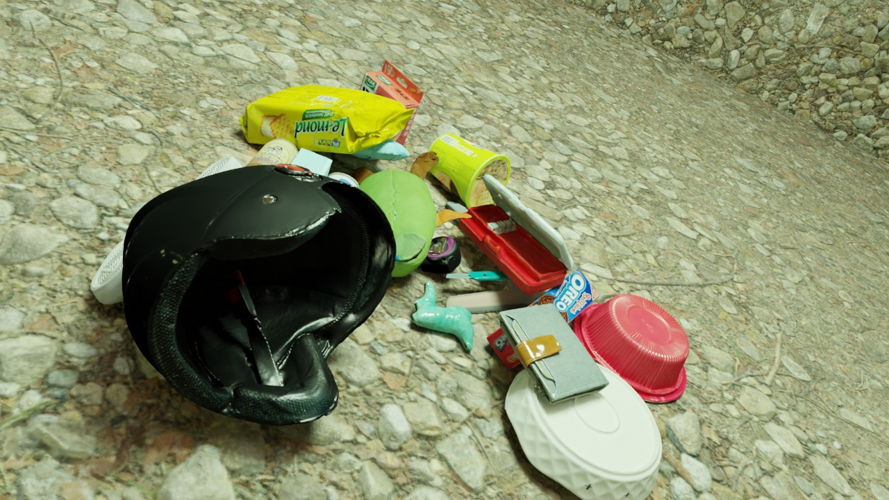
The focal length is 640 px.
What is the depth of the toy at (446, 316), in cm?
85.9
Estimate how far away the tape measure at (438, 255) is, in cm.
93.7
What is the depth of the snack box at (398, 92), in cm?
114.7
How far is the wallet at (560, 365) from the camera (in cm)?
79.0
